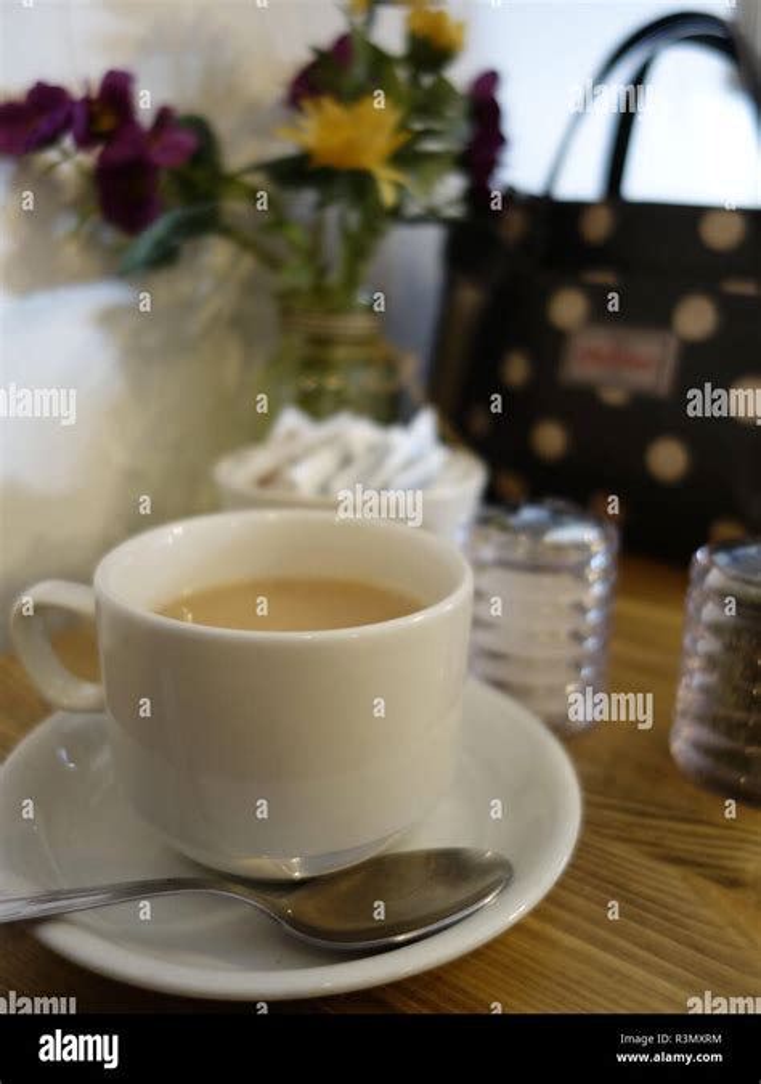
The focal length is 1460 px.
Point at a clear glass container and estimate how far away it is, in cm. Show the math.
Pixel: (543, 604)
Opposite edges: (538, 501), (554, 729)
Size in the image = sqrt((554 - 538)**2 + (729 - 501)**2) = 229 px
Real size ~ 7.3 cm
Distance from the camera = focal length * real size / size in the image = 1460 * 7.3 / 229 = 46.5 cm
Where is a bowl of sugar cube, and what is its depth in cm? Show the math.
Pixel: (358, 471)
Opposite edges: (217, 461), (484, 480)
Size in the image = sqrt((484 - 217)**2 + (480 - 461)**2) = 268 px
Real size ~ 9.1 cm
Distance from the camera = focal length * real size / size in the image = 1460 * 9.1 / 268 = 49.6 cm
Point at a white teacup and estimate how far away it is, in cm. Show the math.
Pixel: (268, 694)
Opposite edges: (15, 639), (458, 723)
Size in the image = sqrt((458 - 15)**2 + (723 - 639)**2) = 451 px
Real size ~ 11.0 cm
Distance from the camera = focal length * real size / size in the image = 1460 * 11.0 / 451 = 35.6 cm
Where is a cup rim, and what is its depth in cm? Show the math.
Pixel: (286, 633)
Opposite edges: (93, 582), (472, 578)
Size in the image = sqrt((472 - 93)**2 + (582 - 578)**2) = 379 px
Real size ~ 9.5 cm
Distance from the camera = focal length * real size / size in the image = 1460 * 9.5 / 379 = 36.6 cm
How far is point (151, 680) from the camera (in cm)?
35.3
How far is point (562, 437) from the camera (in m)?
0.578
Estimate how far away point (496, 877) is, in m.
0.360
